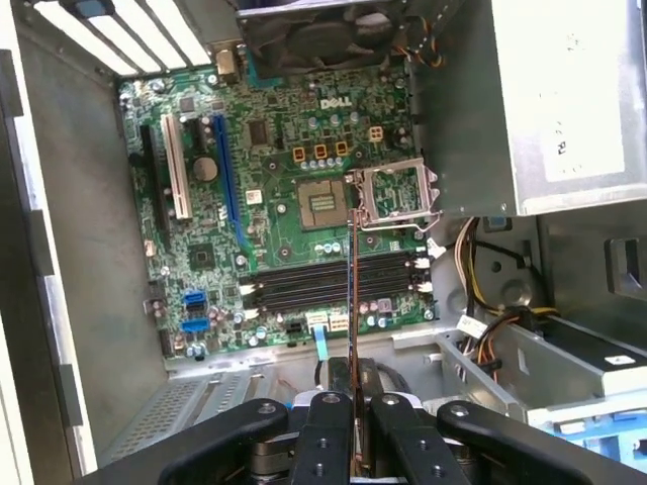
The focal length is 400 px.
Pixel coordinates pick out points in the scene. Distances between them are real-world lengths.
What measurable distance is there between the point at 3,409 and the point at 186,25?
24.5 cm

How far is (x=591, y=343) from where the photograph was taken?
26.1cm

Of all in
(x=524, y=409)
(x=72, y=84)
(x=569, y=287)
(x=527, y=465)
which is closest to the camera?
(x=527, y=465)

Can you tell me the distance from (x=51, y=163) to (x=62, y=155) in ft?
0.049

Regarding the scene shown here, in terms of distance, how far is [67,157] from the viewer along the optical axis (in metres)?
0.258

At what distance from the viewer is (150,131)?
0.328m

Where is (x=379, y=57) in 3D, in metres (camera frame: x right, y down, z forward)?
(0.039, -0.133, 0.278)

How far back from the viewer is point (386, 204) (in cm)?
34.8

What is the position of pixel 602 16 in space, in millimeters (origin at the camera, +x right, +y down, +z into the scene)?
(143, -119, 204)

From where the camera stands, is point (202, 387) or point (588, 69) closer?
point (588, 69)

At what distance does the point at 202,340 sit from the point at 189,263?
6.9 centimetres

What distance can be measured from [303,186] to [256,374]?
0.551 feet

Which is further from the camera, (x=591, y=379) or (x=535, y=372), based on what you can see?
(x=535, y=372)

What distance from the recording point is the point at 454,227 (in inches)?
14.27

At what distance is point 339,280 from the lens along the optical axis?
0.346m

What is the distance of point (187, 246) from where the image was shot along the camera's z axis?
0.345m

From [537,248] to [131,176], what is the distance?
36.7cm

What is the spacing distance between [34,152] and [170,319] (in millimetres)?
190

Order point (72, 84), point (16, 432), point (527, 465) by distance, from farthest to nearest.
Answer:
point (72, 84), point (16, 432), point (527, 465)

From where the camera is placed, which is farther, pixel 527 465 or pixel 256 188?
pixel 256 188

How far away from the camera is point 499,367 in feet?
1.113

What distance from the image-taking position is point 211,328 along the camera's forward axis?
35.0 centimetres

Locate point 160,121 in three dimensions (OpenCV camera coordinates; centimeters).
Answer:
(-13.9, -10.6, 33.5)
